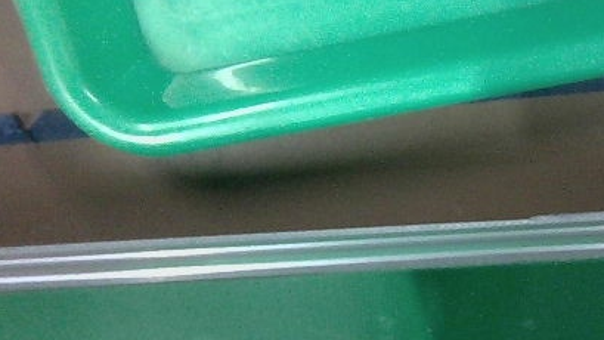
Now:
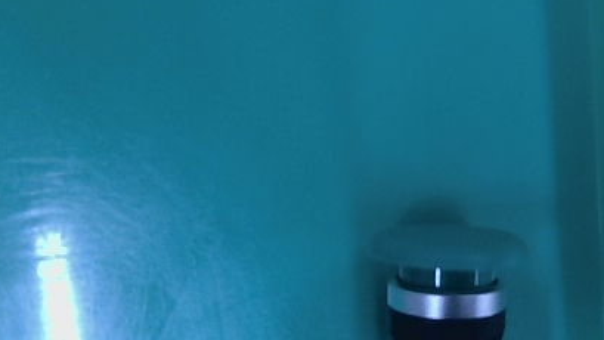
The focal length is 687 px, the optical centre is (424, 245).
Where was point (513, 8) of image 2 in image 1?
out of view
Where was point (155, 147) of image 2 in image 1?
out of view
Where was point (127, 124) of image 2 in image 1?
out of view
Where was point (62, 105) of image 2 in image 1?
out of view
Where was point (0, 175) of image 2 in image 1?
out of view
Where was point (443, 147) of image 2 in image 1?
out of view
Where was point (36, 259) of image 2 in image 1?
out of view
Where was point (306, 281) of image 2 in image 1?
out of view
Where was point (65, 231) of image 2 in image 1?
out of view
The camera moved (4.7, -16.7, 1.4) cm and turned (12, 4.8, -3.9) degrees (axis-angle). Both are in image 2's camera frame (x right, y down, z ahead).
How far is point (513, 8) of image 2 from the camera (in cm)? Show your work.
Same point in image 1: out of view, so can't triangulate
Estimated depth ≈ 17.9 cm
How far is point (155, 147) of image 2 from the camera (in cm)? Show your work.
Same point in image 1: out of view, so can't triangulate
Estimated depth ≈ 17.9 cm
